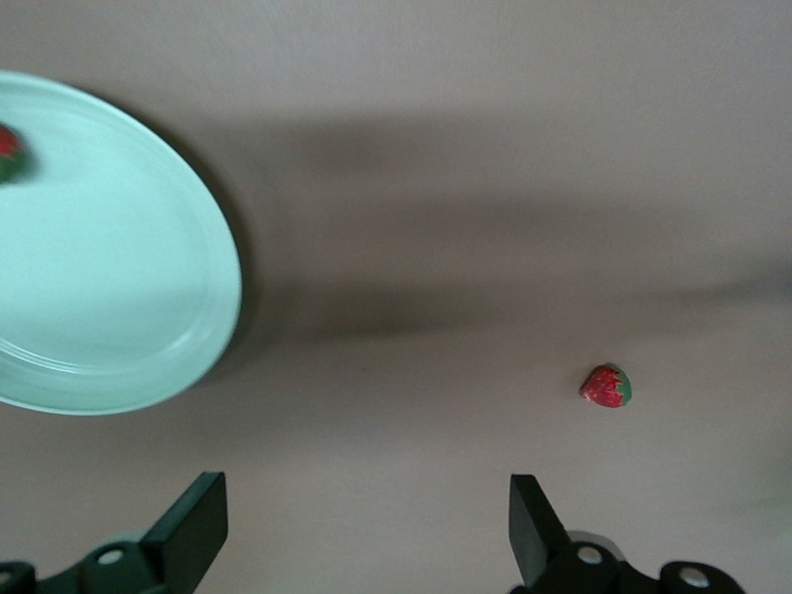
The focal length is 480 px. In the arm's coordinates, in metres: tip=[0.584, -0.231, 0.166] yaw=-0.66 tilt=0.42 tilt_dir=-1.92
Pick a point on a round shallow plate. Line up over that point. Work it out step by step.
Round shallow plate: pixel (121, 279)
Where the gripper would land: (348, 275)
Error right in the picture ≈ -0.138 m
Error up in the picture ≈ 0.010 m
Picture right, in the arm's axes = (cos(yaw), sin(yaw)) = (cos(-0.66), sin(-0.66)) = (0.790, -0.613)
Picture up, in the arm's axes = (-sin(yaw), cos(yaw)) = (0.613, 0.790)
Move = error right * picture right + error up * picture up = -0.138 * (0.790, -0.613) + 0.010 * (0.613, 0.790) = (-0.103, 0.092) m
Target = tip + move = (0.584, -0.231) + (-0.103, 0.092) = (0.481, -0.139) m
Length of the move = sqrt((-0.103)^2 + 0.092^2) = 0.138 m
Lined up before the move (within 0.02 m)? 0.138 >= 0.02, so no
